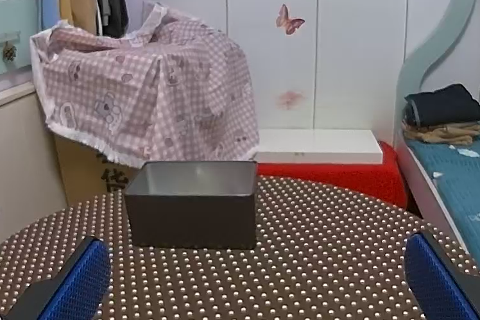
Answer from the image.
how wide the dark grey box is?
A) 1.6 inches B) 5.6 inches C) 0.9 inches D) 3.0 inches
B
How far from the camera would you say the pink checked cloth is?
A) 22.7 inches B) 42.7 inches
B
